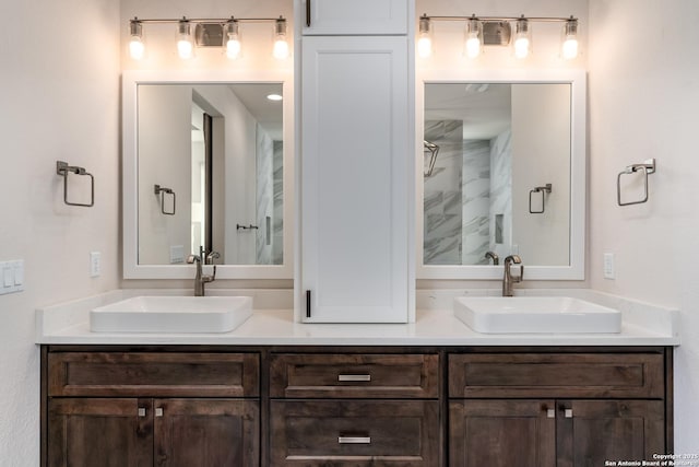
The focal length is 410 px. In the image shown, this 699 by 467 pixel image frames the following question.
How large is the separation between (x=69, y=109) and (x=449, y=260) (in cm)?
182

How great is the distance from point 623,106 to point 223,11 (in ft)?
6.37

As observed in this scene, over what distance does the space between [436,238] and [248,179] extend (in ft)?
3.28

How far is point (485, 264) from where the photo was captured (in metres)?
2.08

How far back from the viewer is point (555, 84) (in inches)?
81.8

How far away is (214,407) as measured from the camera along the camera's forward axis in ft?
4.96

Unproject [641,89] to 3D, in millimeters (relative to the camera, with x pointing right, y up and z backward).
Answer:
(1178, 581, -1663)

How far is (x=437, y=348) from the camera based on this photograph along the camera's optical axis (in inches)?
60.0

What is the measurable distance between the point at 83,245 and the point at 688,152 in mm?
2403

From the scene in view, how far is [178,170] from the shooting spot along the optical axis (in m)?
2.13

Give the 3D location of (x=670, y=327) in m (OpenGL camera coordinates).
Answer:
(1.16, -0.34, -1.49)

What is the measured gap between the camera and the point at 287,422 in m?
1.51

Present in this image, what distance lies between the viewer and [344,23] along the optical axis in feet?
5.83

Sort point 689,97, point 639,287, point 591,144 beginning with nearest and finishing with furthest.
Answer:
point 689,97 → point 639,287 → point 591,144

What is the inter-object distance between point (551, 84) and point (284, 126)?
136 cm

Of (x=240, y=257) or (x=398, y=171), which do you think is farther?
(x=240, y=257)

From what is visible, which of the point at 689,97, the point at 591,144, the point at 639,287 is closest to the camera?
the point at 689,97

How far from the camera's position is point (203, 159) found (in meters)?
2.13

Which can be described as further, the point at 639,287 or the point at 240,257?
the point at 240,257

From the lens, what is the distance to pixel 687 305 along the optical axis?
4.77 ft

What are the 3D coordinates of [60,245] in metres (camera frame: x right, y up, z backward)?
(-1.16, -0.05, -1.65)

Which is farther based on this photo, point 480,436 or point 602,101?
point 602,101

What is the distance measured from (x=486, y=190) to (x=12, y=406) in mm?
2112
